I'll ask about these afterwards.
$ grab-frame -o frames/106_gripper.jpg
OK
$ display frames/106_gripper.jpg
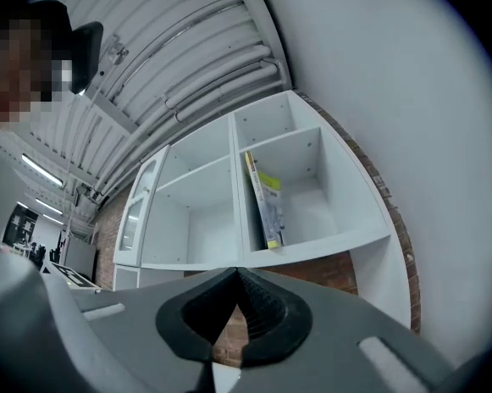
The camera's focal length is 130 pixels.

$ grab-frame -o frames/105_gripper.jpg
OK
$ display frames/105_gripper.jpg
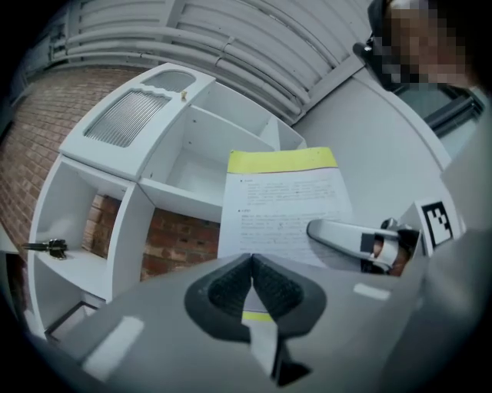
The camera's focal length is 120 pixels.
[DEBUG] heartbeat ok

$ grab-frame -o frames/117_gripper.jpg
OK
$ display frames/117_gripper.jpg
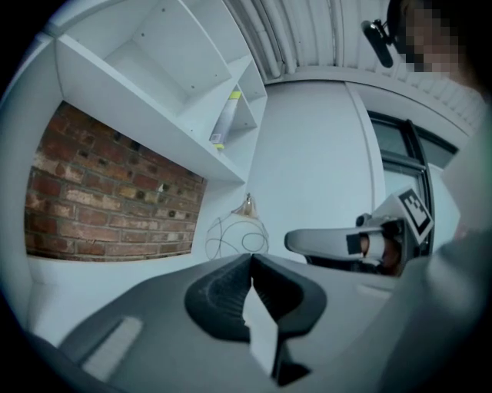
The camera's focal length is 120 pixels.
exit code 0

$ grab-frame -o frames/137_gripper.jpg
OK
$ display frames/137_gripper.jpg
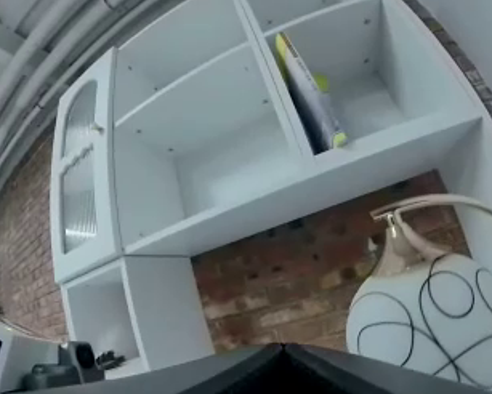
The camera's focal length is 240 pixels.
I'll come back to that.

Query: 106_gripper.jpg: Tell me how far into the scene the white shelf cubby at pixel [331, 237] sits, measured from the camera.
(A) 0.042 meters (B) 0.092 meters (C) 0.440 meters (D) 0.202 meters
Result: D
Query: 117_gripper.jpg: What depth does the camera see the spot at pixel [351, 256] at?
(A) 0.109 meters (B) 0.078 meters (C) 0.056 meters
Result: B
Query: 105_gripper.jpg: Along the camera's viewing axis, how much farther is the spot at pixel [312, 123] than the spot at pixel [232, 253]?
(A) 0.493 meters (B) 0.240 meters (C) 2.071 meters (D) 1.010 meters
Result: D
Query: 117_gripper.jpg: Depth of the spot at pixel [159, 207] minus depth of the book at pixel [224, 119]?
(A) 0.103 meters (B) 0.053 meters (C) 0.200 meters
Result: A
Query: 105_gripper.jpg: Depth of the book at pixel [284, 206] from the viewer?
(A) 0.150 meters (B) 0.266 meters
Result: A
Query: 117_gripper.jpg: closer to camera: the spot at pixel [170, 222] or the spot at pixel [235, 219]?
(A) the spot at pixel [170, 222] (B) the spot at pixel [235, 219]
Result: B
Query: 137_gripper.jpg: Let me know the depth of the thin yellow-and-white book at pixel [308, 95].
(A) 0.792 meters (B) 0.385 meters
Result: B
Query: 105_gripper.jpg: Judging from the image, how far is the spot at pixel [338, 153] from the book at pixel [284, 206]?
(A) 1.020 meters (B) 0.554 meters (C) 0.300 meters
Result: A
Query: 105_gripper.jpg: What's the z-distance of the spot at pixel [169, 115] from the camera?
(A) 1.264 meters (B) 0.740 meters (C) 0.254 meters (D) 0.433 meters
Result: C
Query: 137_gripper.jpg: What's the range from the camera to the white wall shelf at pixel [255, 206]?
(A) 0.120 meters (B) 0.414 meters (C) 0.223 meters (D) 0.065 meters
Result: B
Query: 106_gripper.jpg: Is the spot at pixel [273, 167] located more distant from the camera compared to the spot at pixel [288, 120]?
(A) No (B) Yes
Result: A
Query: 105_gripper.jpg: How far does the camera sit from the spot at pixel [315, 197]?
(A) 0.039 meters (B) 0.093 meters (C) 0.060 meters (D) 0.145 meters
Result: D
